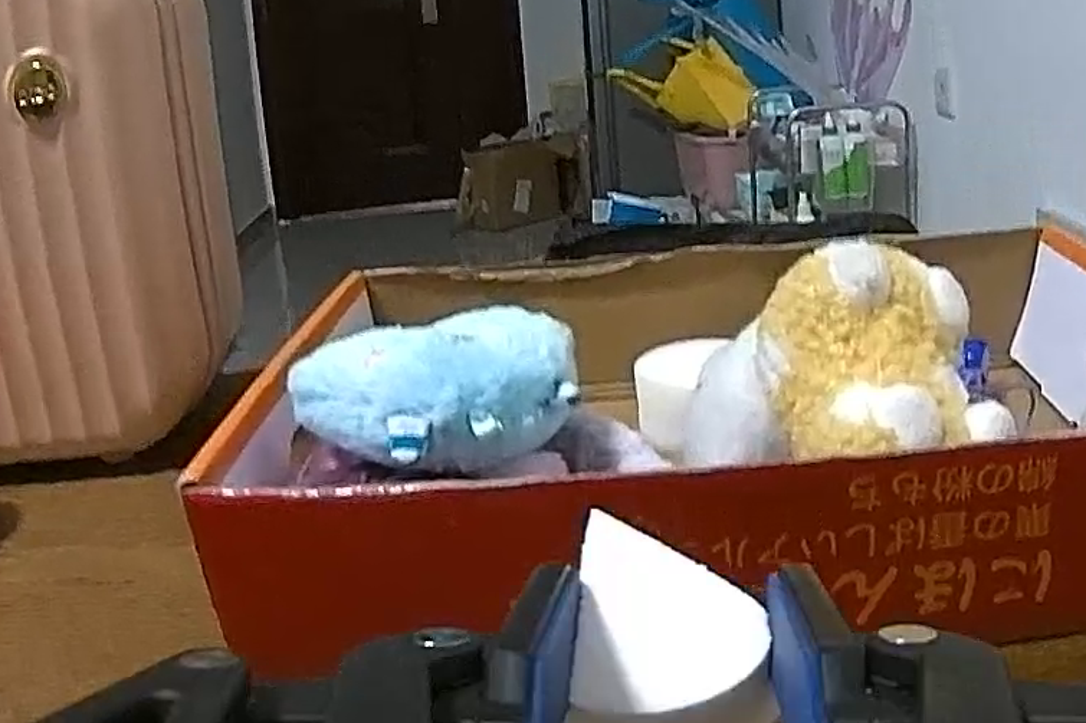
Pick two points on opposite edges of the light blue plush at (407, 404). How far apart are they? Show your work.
Real size: about 8.6 cm
Edge pixels: (298, 424), (576, 374)
Size in pixels = sqrt((576 - 298)^2 + (424 - 374)^2) = 282 px
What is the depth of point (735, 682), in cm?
14.1
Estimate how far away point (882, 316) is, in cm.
30.8
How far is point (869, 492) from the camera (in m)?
0.28
